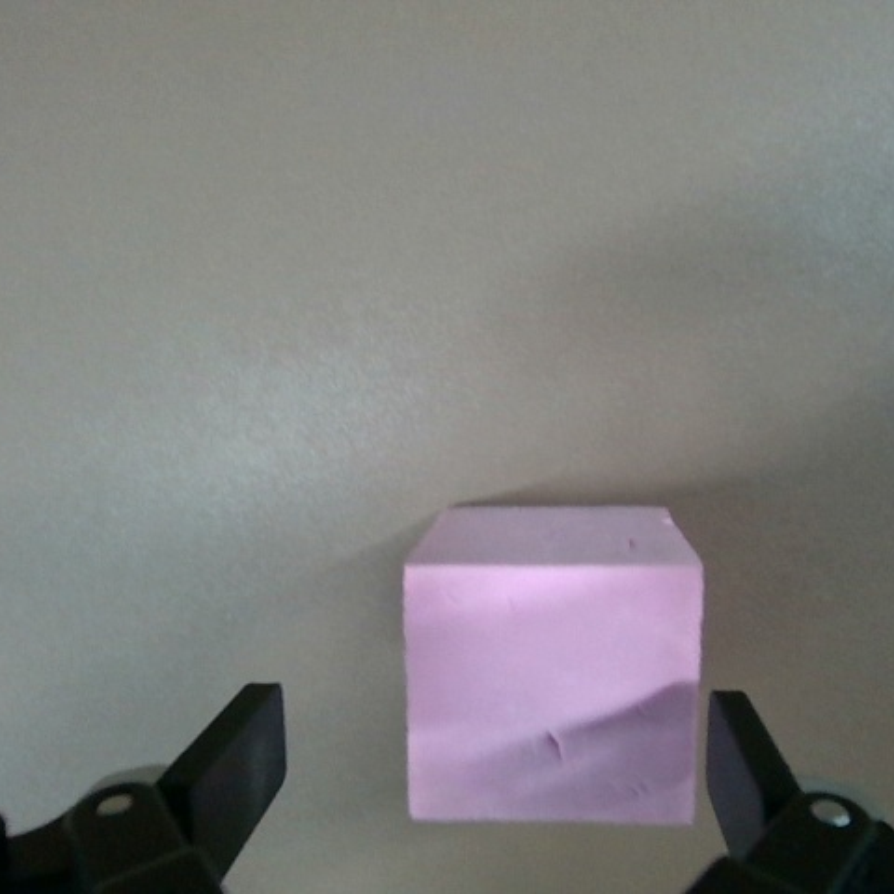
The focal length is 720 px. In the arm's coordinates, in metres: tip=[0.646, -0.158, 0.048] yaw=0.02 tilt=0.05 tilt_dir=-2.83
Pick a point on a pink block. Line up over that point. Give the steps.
Pink block: at (555, 665)
Going straight down, the gripper lands at: (496, 727)
Gap right in the image ≈ 0.014 m
Gap up in the image ≈ 0.018 m
Image right, in the arm's axes = (cos(yaw), sin(yaw)) = (cos(0.02), sin(0.02)) = (1.000, 0.020)
Image up, in the arm's axes = (-sin(yaw), cos(yaw)) = (-0.020, 1.000)
Move = gap right × image right + gap up × image up = 0.014 × (1.000, 0.020) + 0.018 × (-0.020, 1.000) = (0.014, 0.018) m
Goal = tip + move = (0.646, -0.158) + (0.014, 0.018) = (0.660, -0.140) m
Distance to move = √(0.014² + 0.018²) = 0.023 m
Lined up before the move (within 0.02 m)? 0.023 ≥ 0.02, so no
